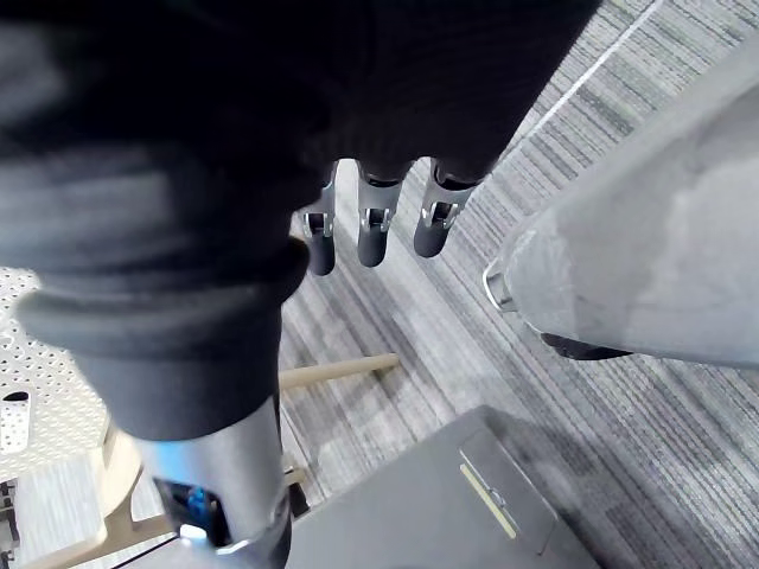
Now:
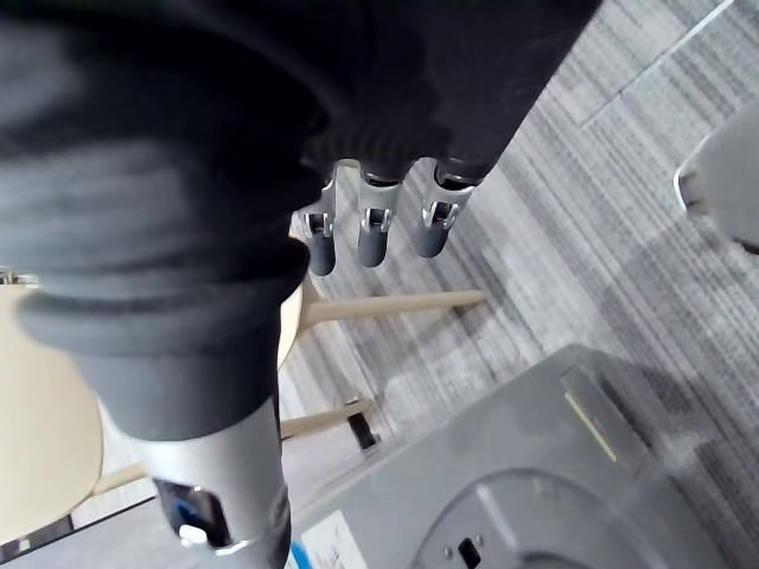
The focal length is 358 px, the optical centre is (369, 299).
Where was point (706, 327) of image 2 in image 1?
[595, 388]
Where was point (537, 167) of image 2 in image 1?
hidden
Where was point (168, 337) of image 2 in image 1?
on the gripper
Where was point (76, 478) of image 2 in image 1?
out of view
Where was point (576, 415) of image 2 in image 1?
[474, 489]
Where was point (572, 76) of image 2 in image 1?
hidden
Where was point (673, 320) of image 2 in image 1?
[564, 381]
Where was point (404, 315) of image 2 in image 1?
[330, 381]
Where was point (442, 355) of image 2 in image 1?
[368, 418]
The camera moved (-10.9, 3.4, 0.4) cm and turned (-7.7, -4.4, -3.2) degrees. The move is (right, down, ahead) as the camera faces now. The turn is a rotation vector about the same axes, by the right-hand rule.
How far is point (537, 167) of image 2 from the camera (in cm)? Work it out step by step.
Match in image 1: hidden, so can't triangulate
Depth by eye ≈ 57.5 cm
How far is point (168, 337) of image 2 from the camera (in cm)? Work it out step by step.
Match in image 1: it moves with the camera, so can't triangulate
Depth by eye ≈ 4.8 cm
